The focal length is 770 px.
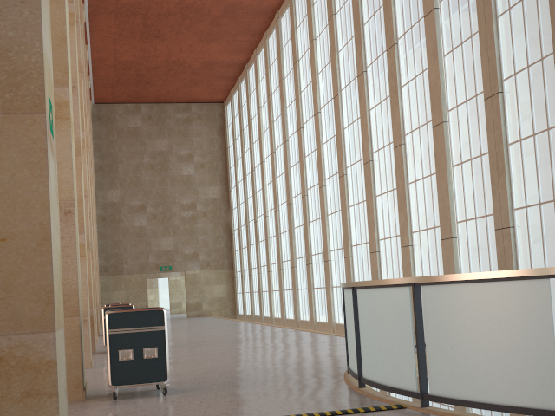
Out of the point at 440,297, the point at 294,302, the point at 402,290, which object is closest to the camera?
the point at 440,297

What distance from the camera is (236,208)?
6035 centimetres

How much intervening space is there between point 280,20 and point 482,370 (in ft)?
120

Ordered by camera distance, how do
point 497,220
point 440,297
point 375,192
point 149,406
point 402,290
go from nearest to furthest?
point 440,297 < point 402,290 < point 149,406 < point 497,220 < point 375,192

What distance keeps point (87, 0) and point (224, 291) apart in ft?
92.7

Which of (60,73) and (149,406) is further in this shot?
(60,73)

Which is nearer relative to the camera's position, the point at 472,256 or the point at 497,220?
the point at 497,220

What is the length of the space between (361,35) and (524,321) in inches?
902

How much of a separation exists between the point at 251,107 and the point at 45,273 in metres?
46.1

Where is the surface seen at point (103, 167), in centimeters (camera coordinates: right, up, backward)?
(-1370, 316, -6071)

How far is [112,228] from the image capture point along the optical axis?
6029 cm

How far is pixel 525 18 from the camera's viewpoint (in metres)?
18.9

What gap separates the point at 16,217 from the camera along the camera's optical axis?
7.17 meters

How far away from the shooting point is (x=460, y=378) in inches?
372

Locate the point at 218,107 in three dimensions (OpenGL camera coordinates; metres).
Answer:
(-4.85, 8.16, -63.10)

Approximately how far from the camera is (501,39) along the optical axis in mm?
20011

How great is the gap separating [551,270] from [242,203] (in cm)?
4951

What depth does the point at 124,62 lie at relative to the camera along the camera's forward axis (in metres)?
51.2

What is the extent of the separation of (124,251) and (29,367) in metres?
54.2

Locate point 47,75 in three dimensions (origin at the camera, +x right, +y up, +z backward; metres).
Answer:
(-2.32, 1.33, -7.80)

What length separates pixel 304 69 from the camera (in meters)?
39.0

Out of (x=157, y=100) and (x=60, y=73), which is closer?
(x=60, y=73)

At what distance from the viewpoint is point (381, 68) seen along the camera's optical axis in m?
28.5
